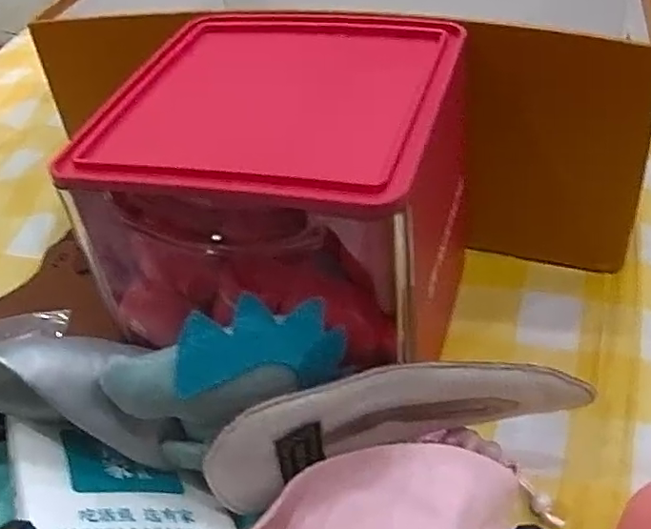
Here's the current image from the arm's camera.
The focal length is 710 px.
Q: Where along the depth axis is the point at x=457, y=109, counting from the camera in cm?
A: 25.3
Q: Less than 30 cm between the lens and the point at x=153, y=258? Return a boolean.
A: True
Q: How much more remote from the camera is the point at x=625, y=146 than the point at x=197, y=485 in cm?
A: 4.5
Q: Work out how far the point at x=206, y=65 is from the camera's viewpoint. Give it in cm.
A: 25.5
Q: Please report how much more distance separates the camera from the point at x=194, y=55 than from the point at x=242, y=122. Give it in cm.
A: 4.3
Q: The point at x=197, y=485 to the point at x=457, y=109, how far in cm?
A: 16.0
